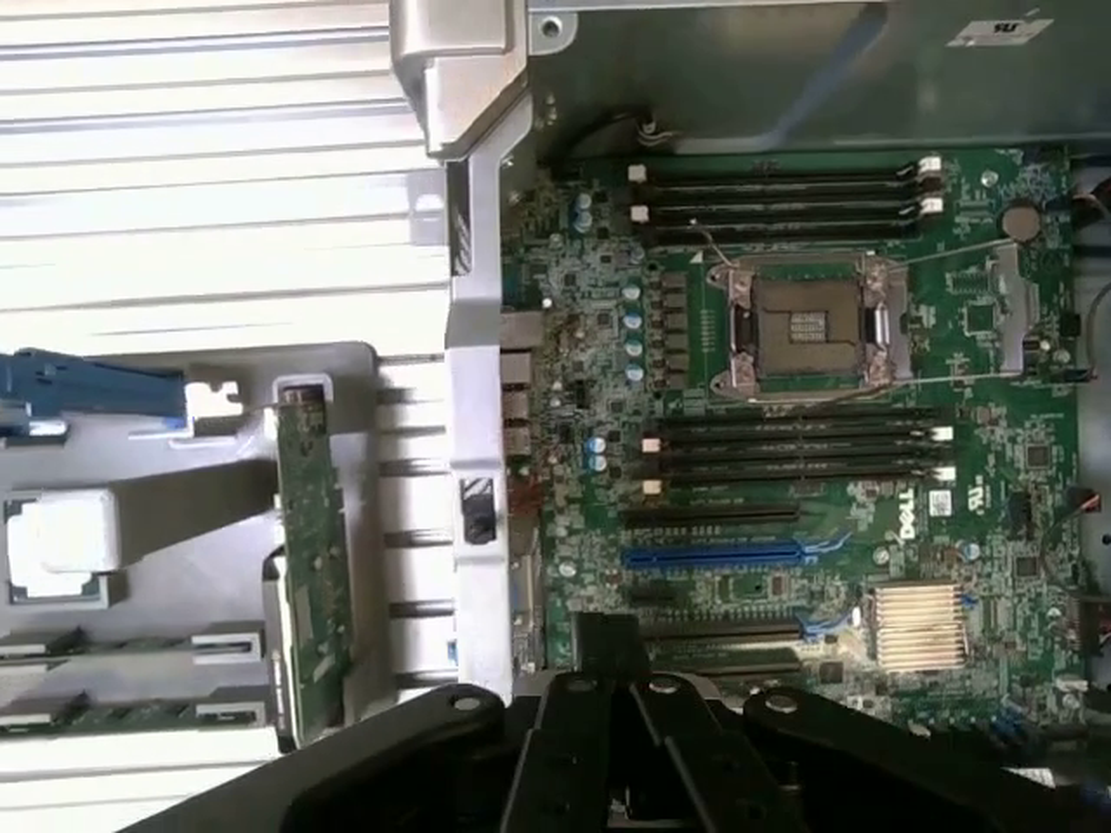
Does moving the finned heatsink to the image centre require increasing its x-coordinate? no
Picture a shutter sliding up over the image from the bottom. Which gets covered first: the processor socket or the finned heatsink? the finned heatsink
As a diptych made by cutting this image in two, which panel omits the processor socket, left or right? left
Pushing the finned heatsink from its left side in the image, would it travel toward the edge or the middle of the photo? the edge
